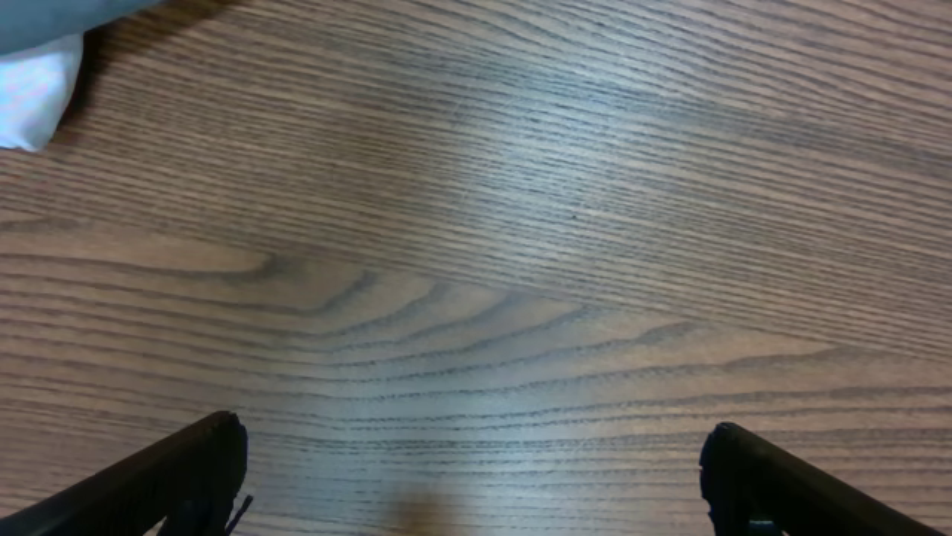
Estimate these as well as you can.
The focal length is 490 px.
Prompt: Lateral offset, tool tip to the white garment at 31,91? I need it in centimeters. Number only. Use signs: + is right.
Response: -14.6

Prompt: Camera-to-white garment at 31,91 range? I need it in centimeters. Number only.
Response: 15.7

